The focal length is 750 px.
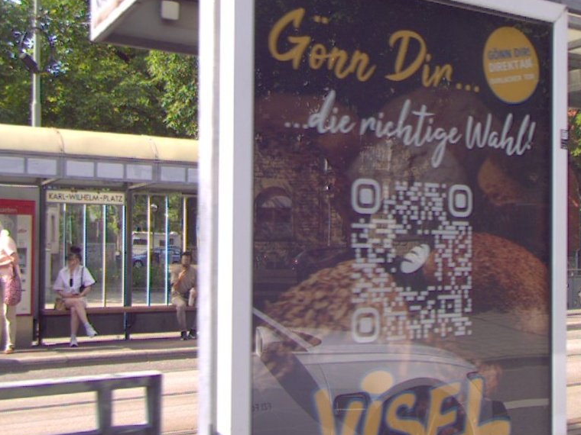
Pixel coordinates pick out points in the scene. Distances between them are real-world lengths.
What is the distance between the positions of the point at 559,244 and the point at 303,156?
1022 mm

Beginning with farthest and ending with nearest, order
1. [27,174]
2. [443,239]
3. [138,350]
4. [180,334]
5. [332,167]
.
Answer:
[27,174]
[180,334]
[138,350]
[443,239]
[332,167]

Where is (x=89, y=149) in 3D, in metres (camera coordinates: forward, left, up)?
(10.20, 2.70, 0.87)

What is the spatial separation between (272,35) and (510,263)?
114 centimetres

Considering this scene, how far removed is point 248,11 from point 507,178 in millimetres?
1078

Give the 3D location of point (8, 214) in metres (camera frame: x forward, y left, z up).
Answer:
(10.48, 3.88, 0.04)

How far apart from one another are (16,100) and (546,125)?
908 inches

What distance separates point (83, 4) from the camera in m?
3.11

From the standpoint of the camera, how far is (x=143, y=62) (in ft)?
87.7

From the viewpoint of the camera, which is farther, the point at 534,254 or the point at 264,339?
the point at 264,339

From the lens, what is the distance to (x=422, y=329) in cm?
240

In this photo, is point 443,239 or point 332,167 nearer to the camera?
point 332,167

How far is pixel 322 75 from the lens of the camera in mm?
2199

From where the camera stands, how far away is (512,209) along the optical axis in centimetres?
258

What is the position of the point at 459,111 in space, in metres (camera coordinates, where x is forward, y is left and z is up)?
(2.48, -0.56, 0.34)

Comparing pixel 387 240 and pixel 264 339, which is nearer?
pixel 387 240

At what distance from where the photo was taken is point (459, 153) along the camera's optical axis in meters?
2.48

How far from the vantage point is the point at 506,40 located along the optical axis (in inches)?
102

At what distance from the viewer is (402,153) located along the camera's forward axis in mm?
2373

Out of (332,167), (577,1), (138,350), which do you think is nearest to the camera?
(332,167)

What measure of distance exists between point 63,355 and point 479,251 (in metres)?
7.76

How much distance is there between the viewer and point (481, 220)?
8.23 feet

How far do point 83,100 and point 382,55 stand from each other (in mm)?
21712
